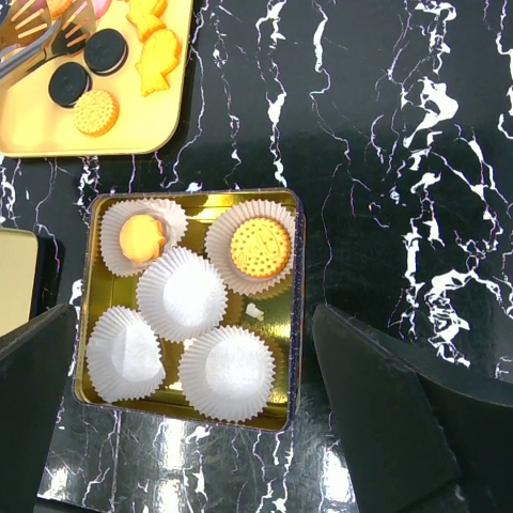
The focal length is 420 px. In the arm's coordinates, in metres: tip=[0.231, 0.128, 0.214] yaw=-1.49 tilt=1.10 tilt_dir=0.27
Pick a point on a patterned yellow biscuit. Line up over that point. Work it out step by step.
Patterned yellow biscuit: at (161, 50)
Spot straight below the gripper: (279, 330)
Offset right in the image ~ -0.094 m
Offset up in the image ~ 0.258 m
Image right, in the arm's axes = (cos(yaw), sin(yaw)) = (cos(-1.49), sin(-1.49)) = (0.081, -0.997)
Image up, in the arm's axes = (-sin(yaw), cos(yaw)) = (0.997, 0.081)
Move = offset right * image right + offset up * image up = -0.094 * (0.081, -0.997) + 0.258 * (0.997, 0.081) = (0.250, 0.115) m
New position = tip + move = (0.231, 0.128) + (0.250, 0.115) = (0.481, 0.243) m
Distance to move = sqrt(0.250**2 + 0.115**2) = 0.275 m
Lined up before moving (within 0.02 m)? 0.275 >= 0.02, so no
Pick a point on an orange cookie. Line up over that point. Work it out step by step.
Orange cookie: at (261, 243)
Spot straight below the gripper: (279, 330)
Offset right in the image ~ -0.011 m
Offset up in the image ~ 0.068 m
Image right, in the arm's axes = (cos(yaw), sin(yaw)) = (cos(-1.49), sin(-1.49)) = (0.081, -0.997)
Image up, in the arm's axes = (-sin(yaw), cos(yaw)) = (0.997, 0.081)
Move = offset right * image right + offset up * image up = -0.011 * (0.081, -0.997) + 0.068 * (0.997, 0.081) = (0.067, 0.016) m
New position = tip + move = (0.231, 0.128) + (0.067, 0.016) = (0.298, 0.144) m
Distance to move = sqrt(0.067**2 + 0.016**2) = 0.069 m
Lined up before moving (within 0.02 m)? 0.069 >= 0.02, so no
